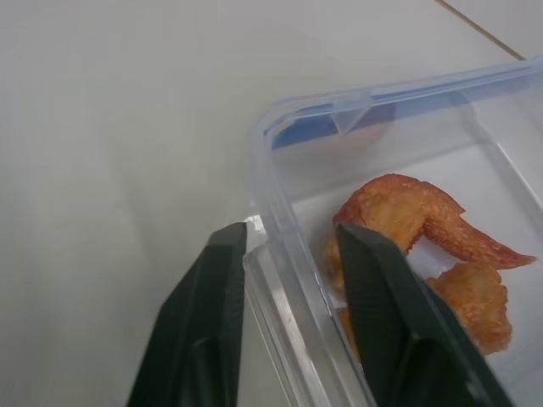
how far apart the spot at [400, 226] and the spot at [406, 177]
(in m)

0.025

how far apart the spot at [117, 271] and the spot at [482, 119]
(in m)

0.222

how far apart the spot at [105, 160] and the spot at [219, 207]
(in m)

0.053

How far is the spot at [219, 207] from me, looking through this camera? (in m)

0.144

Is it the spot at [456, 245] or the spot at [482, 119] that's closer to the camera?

spot at [456, 245]

